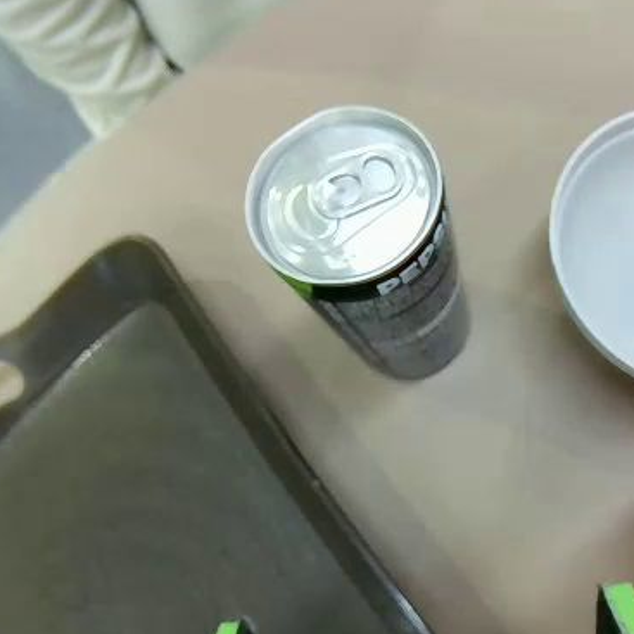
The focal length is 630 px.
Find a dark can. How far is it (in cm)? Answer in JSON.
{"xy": [346, 209], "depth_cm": 14.4}
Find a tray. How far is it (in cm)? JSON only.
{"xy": [45, 583], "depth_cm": 25.6}
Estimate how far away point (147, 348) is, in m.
0.269
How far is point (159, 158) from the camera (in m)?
0.293
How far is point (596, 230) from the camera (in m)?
0.224
